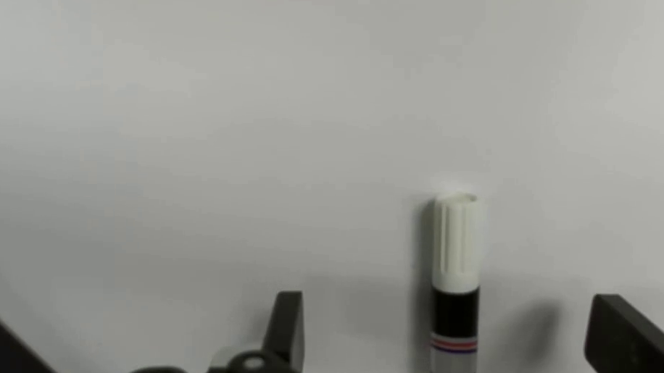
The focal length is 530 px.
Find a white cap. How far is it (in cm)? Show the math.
Position in the image: (457, 206)
Edges: (455, 293), (459, 193)
Size in pixels = sqrt((459 - 455)^2 + (293 - 193)^2) = 100 px
Real size: about 3.1 cm
Distance = focal length * real size / size in pixels = 530 * 3.1 / 100 = 16.4 cm
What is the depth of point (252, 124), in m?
0.160
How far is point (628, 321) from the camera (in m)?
0.138
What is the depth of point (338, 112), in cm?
15.7
